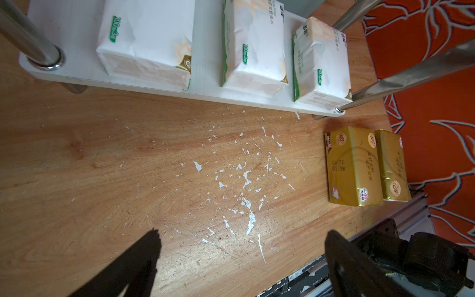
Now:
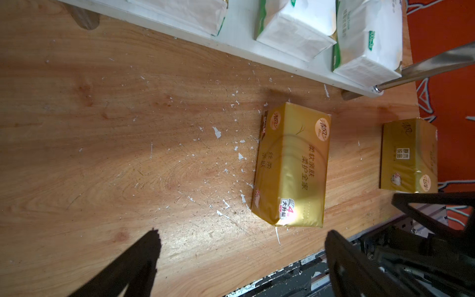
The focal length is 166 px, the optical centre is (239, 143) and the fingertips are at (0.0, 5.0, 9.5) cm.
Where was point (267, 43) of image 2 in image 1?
[232, 88]
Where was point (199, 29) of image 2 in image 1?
[172, 87]
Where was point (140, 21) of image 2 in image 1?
[120, 87]
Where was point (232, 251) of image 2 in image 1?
[219, 275]
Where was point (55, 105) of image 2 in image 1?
[50, 162]
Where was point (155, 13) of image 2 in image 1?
[133, 80]
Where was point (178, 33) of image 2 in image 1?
[154, 92]
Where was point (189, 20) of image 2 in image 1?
[161, 82]
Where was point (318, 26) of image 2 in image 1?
[269, 75]
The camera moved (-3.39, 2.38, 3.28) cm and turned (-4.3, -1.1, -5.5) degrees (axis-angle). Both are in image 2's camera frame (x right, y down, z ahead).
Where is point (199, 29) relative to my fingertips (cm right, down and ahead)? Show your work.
In image 1: (172, 87)
Lens distortion: small, but non-square pixels can throw off triangulation
Estimated depth: about 18.7 cm
Right of the camera: about -4.5 cm
Down from the camera: about -12.0 cm
Offset = (right, down, depth) - fingertips = (-4.5, -12.0, 18.7) - (0.0, 5.0, 9.5) = (-4.5, -17.0, 9.2) cm
Between the fingers? no
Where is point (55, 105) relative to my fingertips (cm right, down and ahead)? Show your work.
In image 1: (50, 162)
Lens distortion: small, but non-square pixels can throw off triangulation
Estimated depth: about 18.7 cm
Right of the camera: about -20.7 cm
Down from the camera: about -4.1 cm
Offset = (right, down, depth) - fingertips = (-20.7, -4.1, 18.7) - (0.0, 5.0, 9.5) = (-20.7, -9.1, 9.2) cm
Between the fingers? no
